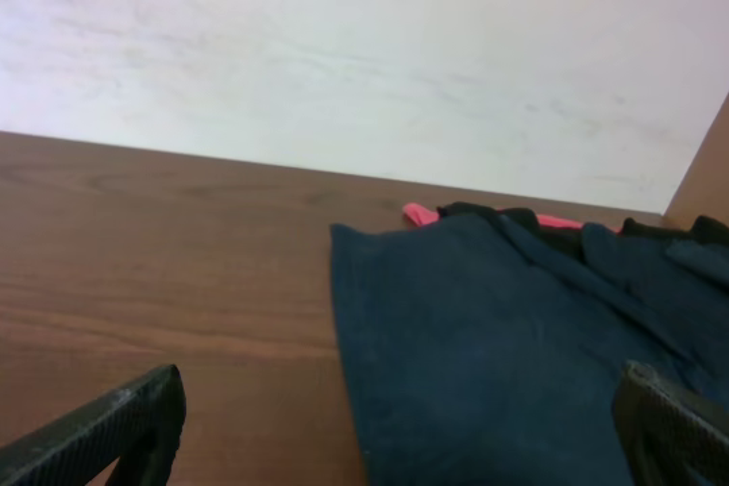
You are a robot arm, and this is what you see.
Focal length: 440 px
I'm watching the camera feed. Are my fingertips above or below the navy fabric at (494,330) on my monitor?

Below.

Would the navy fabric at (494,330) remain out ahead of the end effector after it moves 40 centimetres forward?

No.

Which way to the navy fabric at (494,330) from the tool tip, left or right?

Right.

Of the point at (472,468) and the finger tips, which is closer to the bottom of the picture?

The point at (472,468).

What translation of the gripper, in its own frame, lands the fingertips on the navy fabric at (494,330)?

7.9 centimetres right, 14.3 centimetres down, 22.3 centimetres forward.

